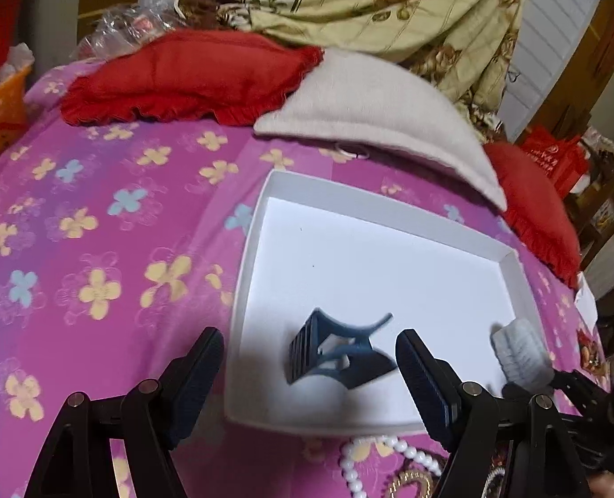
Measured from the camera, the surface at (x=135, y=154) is 10.2 in away.
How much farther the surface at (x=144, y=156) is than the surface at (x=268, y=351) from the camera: 3.2 in.
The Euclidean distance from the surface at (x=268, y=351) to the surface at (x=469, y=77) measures 40.8 in.
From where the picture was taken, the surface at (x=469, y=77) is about 27.4 in away.
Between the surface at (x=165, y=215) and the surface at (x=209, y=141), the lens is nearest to the surface at (x=165, y=215).
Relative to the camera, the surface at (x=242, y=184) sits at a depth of 10.4 in.
